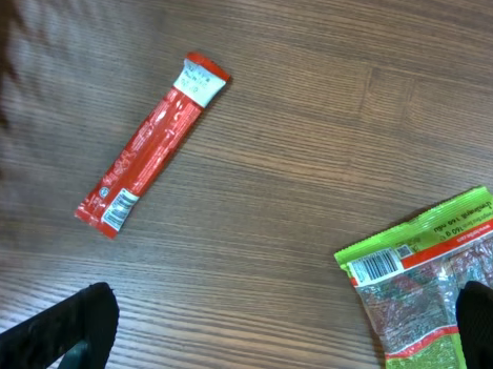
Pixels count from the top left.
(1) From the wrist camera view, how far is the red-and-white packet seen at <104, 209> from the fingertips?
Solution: Around 0.209 metres
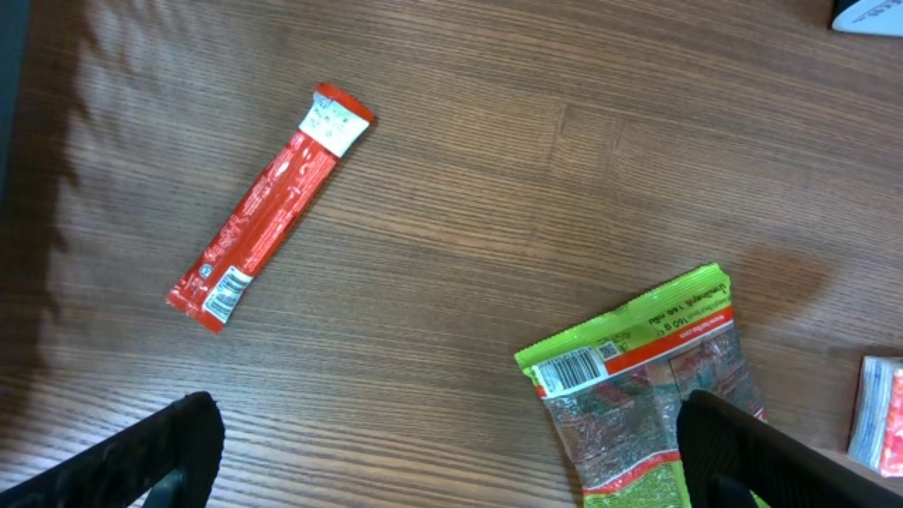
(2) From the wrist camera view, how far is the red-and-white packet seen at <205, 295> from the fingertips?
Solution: Around 0.210 metres
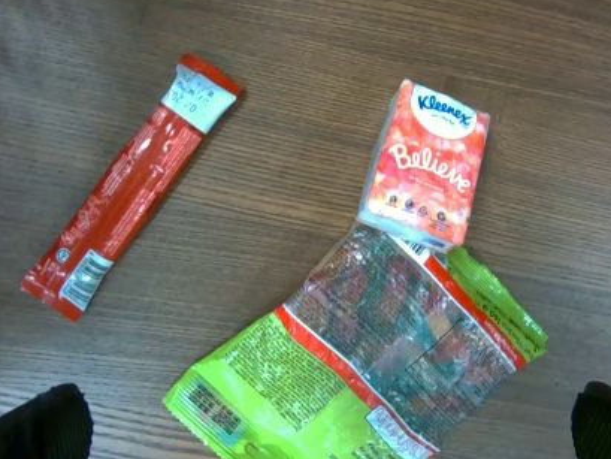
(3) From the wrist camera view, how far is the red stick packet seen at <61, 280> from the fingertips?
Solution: Around 0.211 metres
